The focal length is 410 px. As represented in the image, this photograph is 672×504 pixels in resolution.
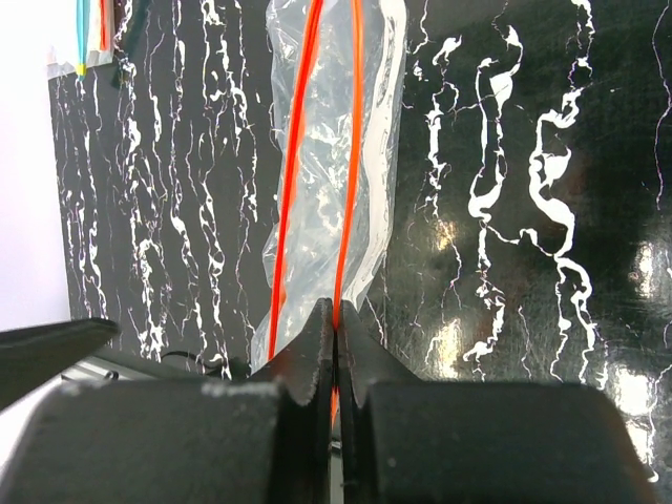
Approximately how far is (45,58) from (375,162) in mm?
619

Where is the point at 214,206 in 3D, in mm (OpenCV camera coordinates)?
(-133, -53, 436)

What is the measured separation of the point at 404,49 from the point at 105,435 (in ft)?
1.044

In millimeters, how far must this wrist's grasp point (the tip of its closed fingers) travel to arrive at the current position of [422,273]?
171

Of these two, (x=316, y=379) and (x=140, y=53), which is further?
(x=140, y=53)

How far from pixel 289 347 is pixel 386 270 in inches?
9.09

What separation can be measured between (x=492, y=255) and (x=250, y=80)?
0.904 feet

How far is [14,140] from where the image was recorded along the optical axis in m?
0.642

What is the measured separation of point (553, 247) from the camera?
0.837 feet

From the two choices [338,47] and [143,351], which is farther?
[143,351]

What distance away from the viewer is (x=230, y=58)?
0.402m

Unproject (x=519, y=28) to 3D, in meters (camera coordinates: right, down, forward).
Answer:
(0.112, -0.142, 0.254)

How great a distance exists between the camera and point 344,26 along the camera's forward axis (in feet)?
1.060

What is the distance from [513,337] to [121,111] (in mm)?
528

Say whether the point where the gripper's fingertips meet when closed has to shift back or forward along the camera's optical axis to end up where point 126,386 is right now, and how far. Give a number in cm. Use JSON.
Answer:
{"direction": "back", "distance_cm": 11.5}

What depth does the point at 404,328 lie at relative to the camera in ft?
1.051

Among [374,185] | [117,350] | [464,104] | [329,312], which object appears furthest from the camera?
[117,350]

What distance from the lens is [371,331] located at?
33.8 centimetres

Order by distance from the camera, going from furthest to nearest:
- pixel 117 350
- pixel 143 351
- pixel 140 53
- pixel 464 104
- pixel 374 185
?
1. pixel 117 350
2. pixel 143 351
3. pixel 140 53
4. pixel 374 185
5. pixel 464 104

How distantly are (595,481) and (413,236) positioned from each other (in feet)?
0.930

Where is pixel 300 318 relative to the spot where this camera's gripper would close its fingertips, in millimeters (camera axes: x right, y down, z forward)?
(-35, 38, 230)

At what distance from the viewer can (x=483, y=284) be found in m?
0.282

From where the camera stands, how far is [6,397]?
0.145 metres

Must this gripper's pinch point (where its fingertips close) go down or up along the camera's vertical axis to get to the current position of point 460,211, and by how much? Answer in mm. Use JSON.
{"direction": "up", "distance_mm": 51}

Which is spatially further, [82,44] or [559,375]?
[82,44]

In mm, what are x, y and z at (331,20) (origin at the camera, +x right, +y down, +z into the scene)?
(-7, -190, 328)

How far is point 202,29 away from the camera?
42.2 cm
